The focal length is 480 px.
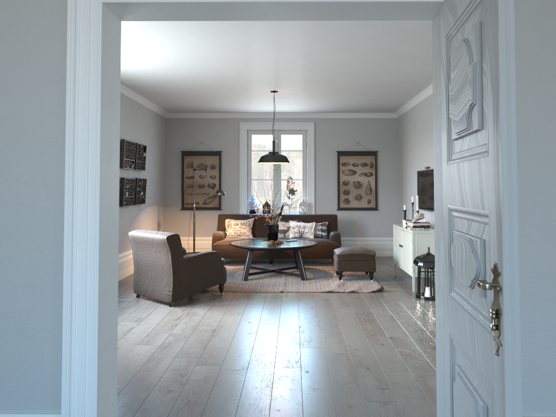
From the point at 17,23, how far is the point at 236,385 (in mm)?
2440

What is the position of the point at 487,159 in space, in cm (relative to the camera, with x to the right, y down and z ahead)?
(62, -14, 142)

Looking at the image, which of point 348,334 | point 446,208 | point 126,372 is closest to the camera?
point 446,208

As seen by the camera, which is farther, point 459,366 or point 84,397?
point 84,397

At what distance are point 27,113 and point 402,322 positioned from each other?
3798 mm

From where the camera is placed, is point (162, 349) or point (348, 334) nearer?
point (162, 349)

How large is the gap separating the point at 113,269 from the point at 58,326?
0.32 metres

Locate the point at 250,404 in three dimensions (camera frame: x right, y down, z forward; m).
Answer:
(-0.17, 1.21, 2.93)

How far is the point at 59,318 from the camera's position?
204 centimetres

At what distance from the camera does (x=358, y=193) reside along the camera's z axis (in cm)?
914

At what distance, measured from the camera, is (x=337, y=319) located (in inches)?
189

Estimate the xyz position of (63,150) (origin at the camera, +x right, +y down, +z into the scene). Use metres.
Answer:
(-0.90, -0.23, 2.03)

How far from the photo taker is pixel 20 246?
204cm

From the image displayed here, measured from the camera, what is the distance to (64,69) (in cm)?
202

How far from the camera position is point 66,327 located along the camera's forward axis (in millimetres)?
1998

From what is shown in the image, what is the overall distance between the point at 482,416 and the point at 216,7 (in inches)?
72.0

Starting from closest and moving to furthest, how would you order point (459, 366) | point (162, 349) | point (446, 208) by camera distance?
point (459, 366)
point (446, 208)
point (162, 349)

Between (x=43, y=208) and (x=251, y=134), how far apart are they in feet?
24.1

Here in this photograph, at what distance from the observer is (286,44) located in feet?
15.6

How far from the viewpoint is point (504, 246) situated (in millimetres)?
1262

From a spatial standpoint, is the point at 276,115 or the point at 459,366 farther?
the point at 276,115

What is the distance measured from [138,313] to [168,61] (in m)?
2.79

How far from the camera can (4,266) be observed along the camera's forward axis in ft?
6.69
